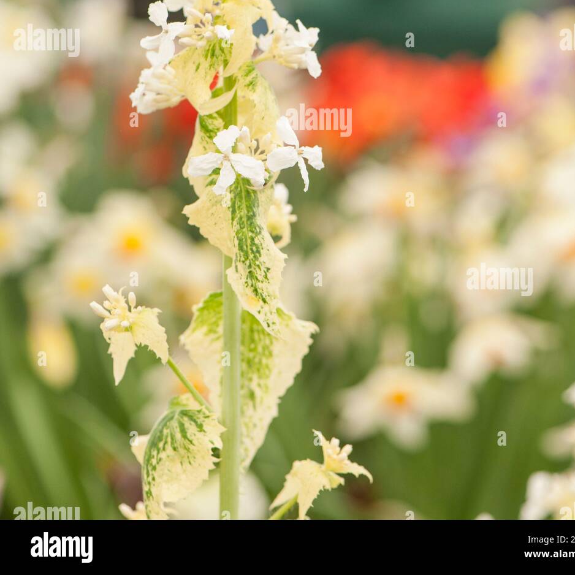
### Straight-line distance, the cream and green leaf at x=255, y=363 to the honesty plant at x=232, y=225?
64 mm

### Straight-line distance, the white flower at x=403, y=404 to the green flower stem at x=229, y=374?
575 mm

### Straight-line distance, pixel x=308, y=236 to pixel x=222, y=19?
1055 mm

### Straight-line distance, pixel x=211, y=78 to pixel x=474, y=349?
640 mm

### How far is the white flower at x=403, y=404 from where the picture was taken?
1055 mm

